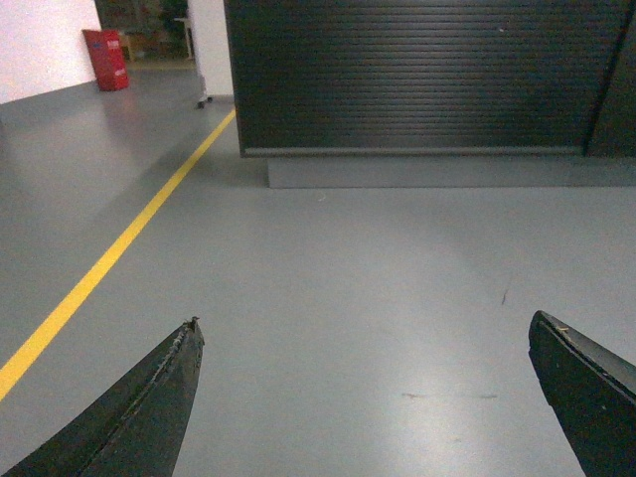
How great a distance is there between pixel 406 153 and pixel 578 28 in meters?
0.677

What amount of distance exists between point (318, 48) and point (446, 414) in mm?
1153

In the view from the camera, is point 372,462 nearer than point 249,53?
Yes

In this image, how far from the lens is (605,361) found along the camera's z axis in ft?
0.256

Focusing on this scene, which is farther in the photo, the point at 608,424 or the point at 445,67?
the point at 445,67

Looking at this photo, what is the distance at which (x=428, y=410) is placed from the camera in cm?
74.5

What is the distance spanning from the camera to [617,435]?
0.240 feet

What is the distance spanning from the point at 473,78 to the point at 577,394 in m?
1.508

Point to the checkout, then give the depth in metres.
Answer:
[416,74], 1.362 metres

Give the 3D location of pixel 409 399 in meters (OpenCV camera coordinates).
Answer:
(0.158, 0.293, 0.764)

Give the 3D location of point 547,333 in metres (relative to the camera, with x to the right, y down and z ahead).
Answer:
(0.050, 0.020, 0.091)

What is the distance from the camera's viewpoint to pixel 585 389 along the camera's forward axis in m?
0.080

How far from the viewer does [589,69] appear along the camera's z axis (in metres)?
1.378

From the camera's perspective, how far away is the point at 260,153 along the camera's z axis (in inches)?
58.49

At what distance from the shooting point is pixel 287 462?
65.8 cm

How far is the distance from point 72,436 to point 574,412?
97 millimetres

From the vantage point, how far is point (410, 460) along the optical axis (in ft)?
2.173

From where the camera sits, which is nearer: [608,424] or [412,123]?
[608,424]
